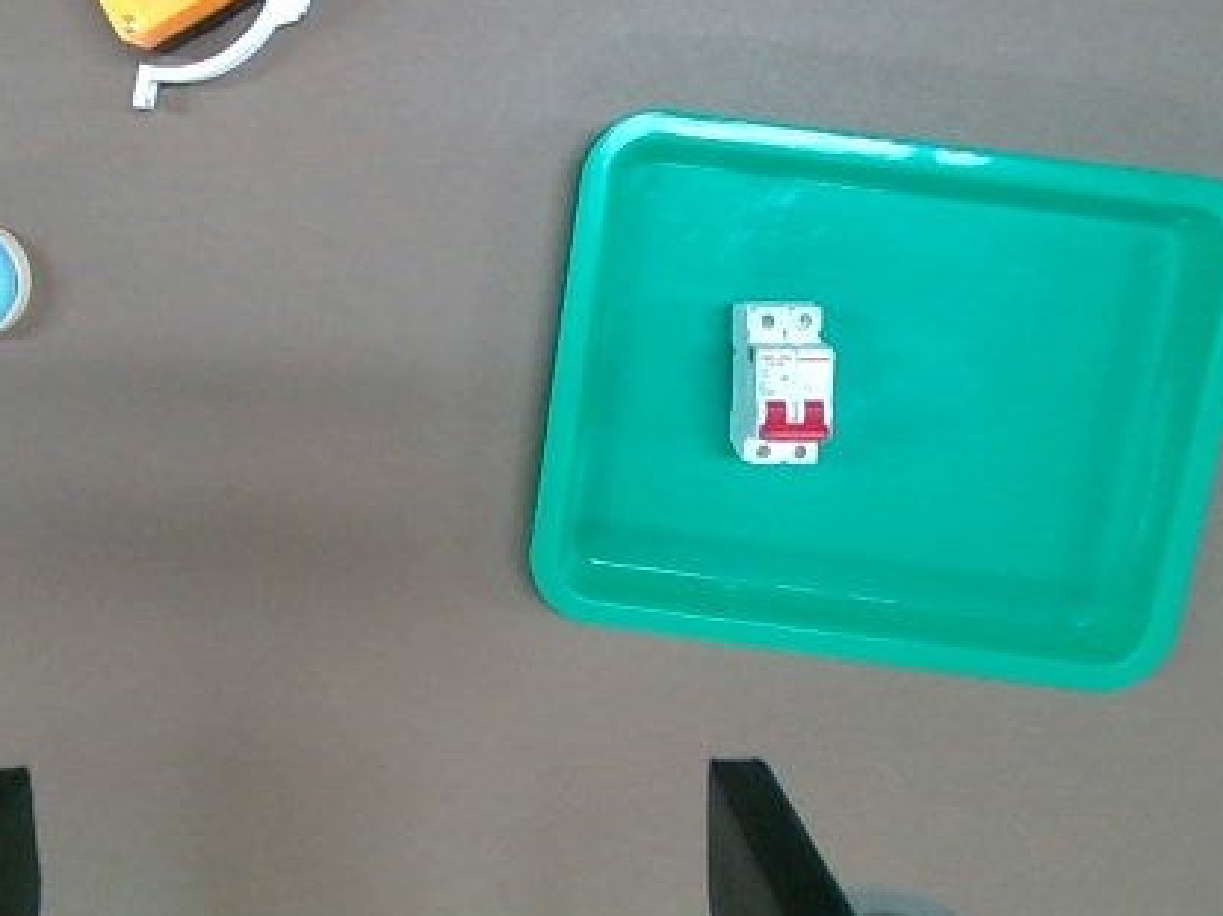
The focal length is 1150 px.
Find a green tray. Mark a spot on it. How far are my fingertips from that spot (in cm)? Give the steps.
Where the fingertips would meet: at (372, 784), depth ~ 16.4 cm
Green tray: at (973, 243), depth ~ 57.9 cm
Forward = object depth - fingertip depth = 57.9 - 16.4 = 41.5 cm
Right of the fingertips ~ 27.8 cm
Down from the fingertips ~ -12.3 cm
Distance = sqrt(forward**2 + right**2 + down**2) = sqrt(41.5**2 + 27.8**2 + (-12.3)**2) = 51.4 cm
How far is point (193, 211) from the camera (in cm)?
60.1
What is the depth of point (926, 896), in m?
0.636
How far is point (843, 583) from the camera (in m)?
0.610
